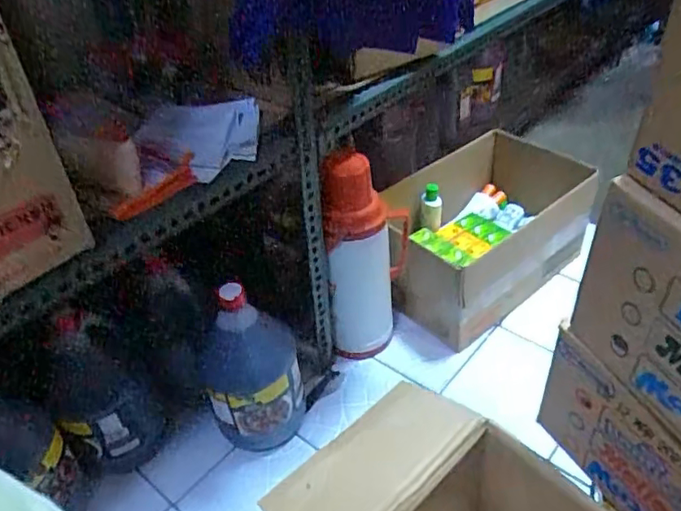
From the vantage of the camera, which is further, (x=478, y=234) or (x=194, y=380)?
(x=478, y=234)

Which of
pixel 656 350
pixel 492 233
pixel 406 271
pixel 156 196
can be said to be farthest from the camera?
pixel 492 233

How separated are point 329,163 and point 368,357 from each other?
42.0 cm

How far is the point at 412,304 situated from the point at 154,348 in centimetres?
46.4

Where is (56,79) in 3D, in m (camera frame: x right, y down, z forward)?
(-0.287, -0.179, 0.604)

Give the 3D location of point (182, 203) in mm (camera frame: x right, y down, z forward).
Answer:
(-177, -58, 664)

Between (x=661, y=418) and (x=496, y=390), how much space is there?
0.711m

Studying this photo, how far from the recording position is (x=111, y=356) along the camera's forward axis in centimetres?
76.0

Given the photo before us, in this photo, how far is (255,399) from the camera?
83.6 centimetres

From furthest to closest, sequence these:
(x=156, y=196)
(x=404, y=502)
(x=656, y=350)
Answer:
(x=156, y=196) > (x=404, y=502) > (x=656, y=350)

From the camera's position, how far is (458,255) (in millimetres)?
1103

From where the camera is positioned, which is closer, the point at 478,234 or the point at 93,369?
the point at 93,369

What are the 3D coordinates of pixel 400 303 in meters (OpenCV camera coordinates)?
(0.109, 0.088, 1.055)

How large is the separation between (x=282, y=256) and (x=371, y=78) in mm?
293

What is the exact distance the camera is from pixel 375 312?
102.9 centimetres

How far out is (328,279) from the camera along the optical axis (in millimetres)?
935

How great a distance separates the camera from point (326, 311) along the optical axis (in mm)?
986

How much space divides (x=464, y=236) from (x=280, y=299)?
398 millimetres

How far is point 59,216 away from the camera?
1.767 ft

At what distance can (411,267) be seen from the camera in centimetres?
100.1

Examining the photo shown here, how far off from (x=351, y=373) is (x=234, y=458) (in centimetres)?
25.2

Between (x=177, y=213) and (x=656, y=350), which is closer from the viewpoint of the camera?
(x=656, y=350)

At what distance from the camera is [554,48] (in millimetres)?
1214
